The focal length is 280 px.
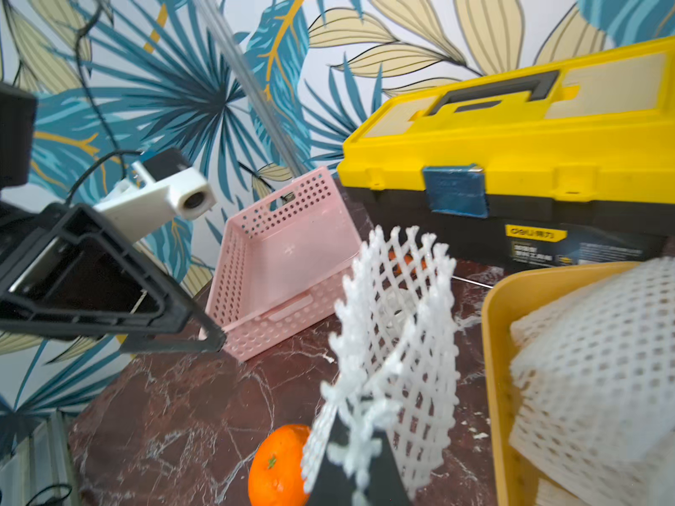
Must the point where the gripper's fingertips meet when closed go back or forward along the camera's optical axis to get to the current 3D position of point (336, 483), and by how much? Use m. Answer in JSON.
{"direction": "back", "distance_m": 0.034}

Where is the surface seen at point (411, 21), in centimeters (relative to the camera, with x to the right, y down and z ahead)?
(12.0, -35.0, 44.8)

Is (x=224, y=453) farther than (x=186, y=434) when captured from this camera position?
No

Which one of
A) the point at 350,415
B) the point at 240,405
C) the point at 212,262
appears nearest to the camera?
the point at 350,415

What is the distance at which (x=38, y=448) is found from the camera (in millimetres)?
530

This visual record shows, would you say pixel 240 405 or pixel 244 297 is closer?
pixel 240 405

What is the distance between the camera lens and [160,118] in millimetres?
634

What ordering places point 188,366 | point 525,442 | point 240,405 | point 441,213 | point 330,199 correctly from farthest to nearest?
point 330,199 → point 188,366 → point 240,405 → point 441,213 → point 525,442

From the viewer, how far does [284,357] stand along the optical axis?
1.392 ft

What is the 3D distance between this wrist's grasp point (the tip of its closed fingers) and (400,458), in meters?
0.022

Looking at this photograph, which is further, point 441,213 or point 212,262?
point 212,262

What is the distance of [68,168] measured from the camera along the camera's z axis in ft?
1.792

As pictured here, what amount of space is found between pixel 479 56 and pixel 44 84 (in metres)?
0.720

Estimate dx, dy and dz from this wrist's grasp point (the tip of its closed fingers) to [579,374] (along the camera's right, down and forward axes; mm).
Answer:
(141, 20, 70)

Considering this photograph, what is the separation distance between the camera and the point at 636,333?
15.8cm

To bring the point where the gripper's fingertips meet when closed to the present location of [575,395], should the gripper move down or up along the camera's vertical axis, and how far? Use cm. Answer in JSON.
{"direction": "down", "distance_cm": 3.2}

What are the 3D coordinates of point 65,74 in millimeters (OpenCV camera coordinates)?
(-474, -292, 526)

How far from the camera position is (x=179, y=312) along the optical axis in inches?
6.47

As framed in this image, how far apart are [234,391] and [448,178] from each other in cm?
39.2

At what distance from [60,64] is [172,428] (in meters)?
0.598

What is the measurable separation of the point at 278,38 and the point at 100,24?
32.0 cm

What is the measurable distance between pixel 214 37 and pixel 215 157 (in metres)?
0.255

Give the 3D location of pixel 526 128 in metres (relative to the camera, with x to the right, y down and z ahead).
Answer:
(0.162, -0.099, 0.231)

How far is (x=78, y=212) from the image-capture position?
158mm

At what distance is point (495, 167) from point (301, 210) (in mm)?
487

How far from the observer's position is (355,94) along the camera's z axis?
0.597m

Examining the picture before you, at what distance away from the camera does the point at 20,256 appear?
0.481 ft
